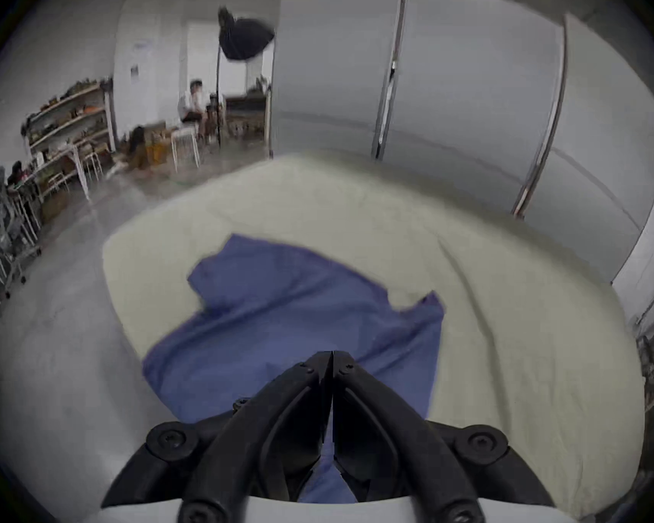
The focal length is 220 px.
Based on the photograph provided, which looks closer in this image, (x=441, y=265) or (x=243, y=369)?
(x=243, y=369)

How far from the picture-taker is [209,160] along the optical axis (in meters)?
2.345

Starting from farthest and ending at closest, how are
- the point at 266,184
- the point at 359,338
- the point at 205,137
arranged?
the point at 205,137 → the point at 266,184 → the point at 359,338

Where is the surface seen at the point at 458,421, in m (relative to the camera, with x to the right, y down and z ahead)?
(0.176, 0.217, 0.204)

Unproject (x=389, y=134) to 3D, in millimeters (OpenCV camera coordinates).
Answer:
(406, -827, 1220)

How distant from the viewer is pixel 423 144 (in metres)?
1.147

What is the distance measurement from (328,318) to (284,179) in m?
0.537

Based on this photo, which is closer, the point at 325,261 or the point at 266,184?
the point at 325,261

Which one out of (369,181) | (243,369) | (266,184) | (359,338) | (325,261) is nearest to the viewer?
(243,369)

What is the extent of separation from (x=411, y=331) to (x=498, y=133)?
1.331 m

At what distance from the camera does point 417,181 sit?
0.833 meters

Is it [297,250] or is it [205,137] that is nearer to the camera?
[297,250]

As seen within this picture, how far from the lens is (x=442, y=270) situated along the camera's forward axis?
0.418 meters

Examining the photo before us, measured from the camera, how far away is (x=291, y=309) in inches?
12.39

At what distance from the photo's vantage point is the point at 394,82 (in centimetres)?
99.7

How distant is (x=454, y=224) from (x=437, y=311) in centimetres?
38.0

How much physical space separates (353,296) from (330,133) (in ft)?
4.764

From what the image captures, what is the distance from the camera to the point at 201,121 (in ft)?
9.313

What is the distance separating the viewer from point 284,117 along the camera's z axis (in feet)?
4.945

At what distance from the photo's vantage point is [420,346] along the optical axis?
29.0cm

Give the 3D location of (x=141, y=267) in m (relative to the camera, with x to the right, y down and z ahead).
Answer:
(-0.390, 0.013, 0.348)

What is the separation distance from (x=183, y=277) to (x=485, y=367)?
54.2 centimetres

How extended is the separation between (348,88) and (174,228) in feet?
4.532
